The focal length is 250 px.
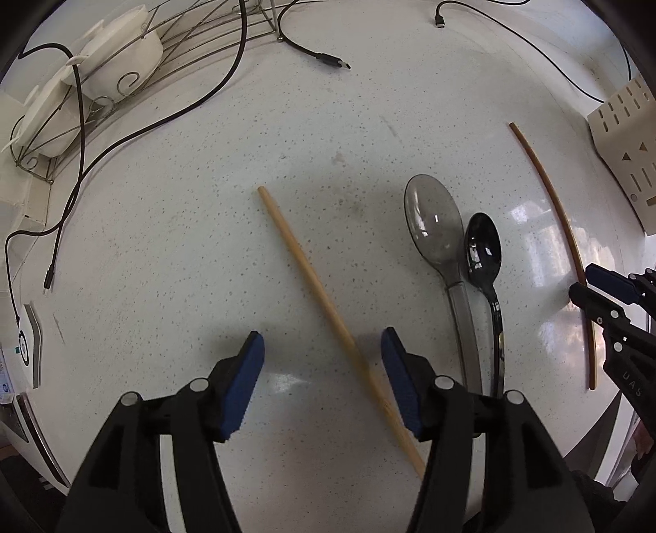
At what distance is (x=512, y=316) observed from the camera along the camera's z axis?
125mm

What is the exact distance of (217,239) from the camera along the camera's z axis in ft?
0.44

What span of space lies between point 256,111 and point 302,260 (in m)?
0.11

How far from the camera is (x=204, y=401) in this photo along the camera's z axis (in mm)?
68

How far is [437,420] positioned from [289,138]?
0.16m

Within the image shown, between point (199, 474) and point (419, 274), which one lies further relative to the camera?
point (419, 274)

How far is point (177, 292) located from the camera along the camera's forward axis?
131mm

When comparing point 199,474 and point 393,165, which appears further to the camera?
point 393,165

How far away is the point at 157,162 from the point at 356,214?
147 millimetres

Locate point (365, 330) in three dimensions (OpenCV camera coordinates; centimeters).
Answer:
(2.1, 2.8, 12.7)

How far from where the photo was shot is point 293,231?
0.434ft

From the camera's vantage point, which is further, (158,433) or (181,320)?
(181,320)

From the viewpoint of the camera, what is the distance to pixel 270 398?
0.12 metres

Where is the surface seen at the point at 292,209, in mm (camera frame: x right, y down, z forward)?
(-17, -36, 133)

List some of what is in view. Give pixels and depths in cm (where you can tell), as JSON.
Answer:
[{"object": "clear grey spoon", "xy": [435, 221]}, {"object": "pale wooden chopstick", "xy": [311, 283], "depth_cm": 13.0}, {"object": "wire dish rack", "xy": [123, 82]}, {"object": "black spoon", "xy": [483, 246], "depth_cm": 11.6}]

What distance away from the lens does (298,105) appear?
0.14 meters

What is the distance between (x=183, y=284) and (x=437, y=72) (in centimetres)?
24.8

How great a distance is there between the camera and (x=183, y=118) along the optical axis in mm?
143
